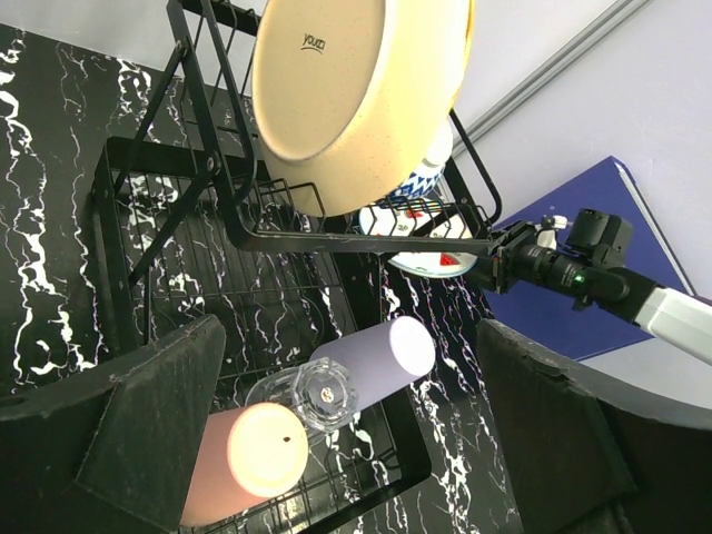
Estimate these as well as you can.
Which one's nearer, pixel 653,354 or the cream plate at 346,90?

The cream plate at 346,90.

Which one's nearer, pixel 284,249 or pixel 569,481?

Pixel 569,481.

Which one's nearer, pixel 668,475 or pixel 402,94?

Pixel 668,475.

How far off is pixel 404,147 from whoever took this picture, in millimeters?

Around 231 mm.

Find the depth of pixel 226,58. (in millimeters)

Around 261 mm.

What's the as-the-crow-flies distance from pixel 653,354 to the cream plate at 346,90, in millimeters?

Around 721 mm.

